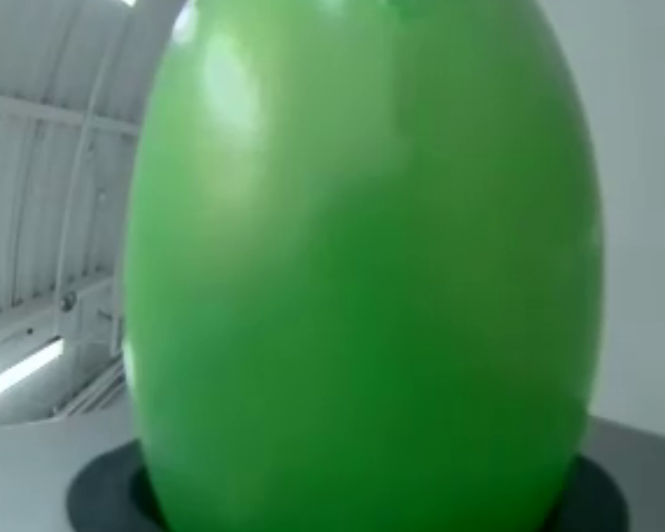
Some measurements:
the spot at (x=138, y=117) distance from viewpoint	336 cm
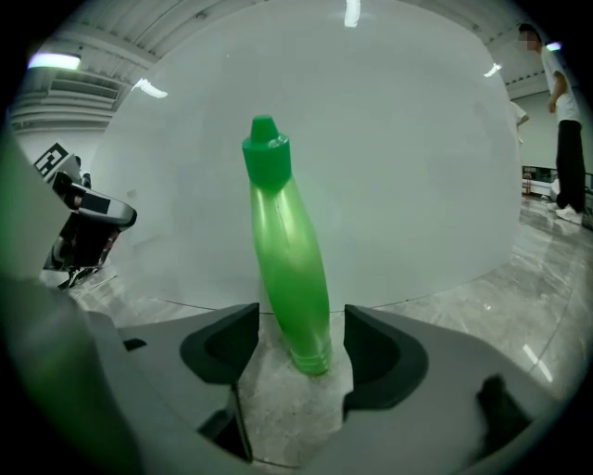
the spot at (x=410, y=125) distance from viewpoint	17 cm
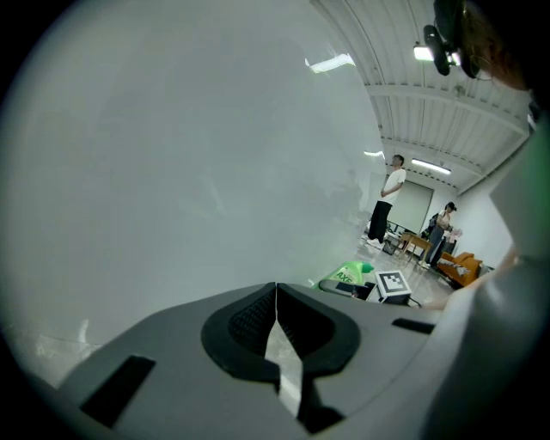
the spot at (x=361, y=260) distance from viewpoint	90 cm
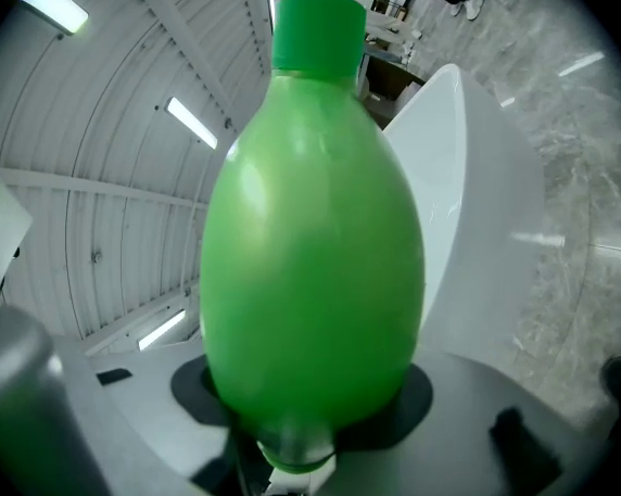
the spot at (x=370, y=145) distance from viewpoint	8 cm
